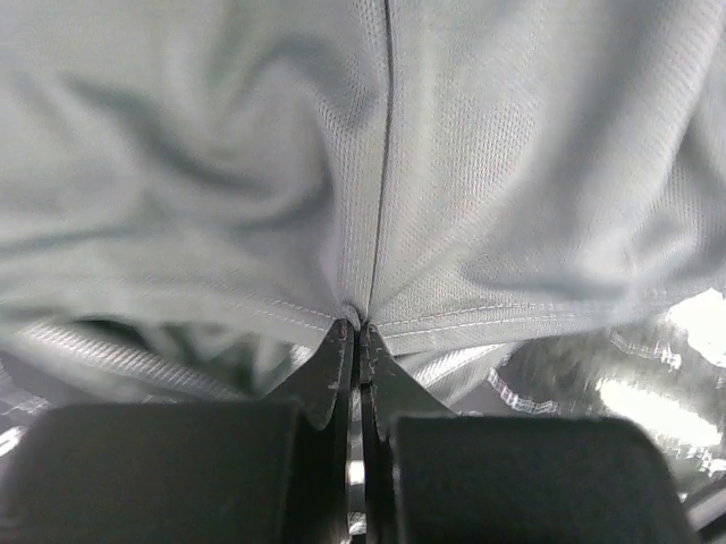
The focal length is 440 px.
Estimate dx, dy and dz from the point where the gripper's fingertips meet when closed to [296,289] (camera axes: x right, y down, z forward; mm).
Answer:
(-26, -14, 35)

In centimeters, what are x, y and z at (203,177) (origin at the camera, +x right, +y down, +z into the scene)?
(-6.1, -3.7, 16.7)

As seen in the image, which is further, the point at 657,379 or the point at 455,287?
the point at 657,379

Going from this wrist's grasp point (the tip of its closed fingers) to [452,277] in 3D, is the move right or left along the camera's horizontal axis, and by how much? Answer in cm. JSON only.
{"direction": "right", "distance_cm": 3.3}

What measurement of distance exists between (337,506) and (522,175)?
0.367 feet

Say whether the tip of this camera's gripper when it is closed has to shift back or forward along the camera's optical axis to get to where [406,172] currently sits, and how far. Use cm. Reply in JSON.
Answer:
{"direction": "back", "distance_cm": 2.2}

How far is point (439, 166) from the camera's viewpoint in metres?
0.130

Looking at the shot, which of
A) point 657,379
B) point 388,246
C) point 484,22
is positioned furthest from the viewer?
point 657,379

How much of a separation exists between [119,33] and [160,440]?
15.7 cm

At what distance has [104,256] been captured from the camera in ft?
0.620

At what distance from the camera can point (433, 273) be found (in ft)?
0.502

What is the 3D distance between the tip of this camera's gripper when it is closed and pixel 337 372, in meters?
0.053

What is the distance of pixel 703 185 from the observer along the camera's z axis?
0.483ft

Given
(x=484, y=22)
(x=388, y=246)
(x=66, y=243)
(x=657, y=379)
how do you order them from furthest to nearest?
(x=657, y=379) → (x=66, y=243) → (x=388, y=246) → (x=484, y=22)

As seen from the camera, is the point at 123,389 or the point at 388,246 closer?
the point at 388,246

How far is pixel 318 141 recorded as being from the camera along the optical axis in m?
0.145

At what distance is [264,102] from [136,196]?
68 mm

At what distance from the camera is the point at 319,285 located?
179mm

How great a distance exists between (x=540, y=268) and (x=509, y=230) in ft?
0.063

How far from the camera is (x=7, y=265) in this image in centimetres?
18.7

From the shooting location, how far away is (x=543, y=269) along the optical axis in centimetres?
15.8

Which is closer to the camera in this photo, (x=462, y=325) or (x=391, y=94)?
(x=391, y=94)

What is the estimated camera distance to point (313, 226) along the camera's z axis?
0.546 feet

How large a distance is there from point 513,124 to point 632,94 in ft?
0.120

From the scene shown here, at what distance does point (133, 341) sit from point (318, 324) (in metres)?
0.089

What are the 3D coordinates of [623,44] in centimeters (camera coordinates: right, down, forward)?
(7.3, -6.5, 12.3)

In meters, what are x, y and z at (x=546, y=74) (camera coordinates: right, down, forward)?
(0.053, -0.059, 0.127)
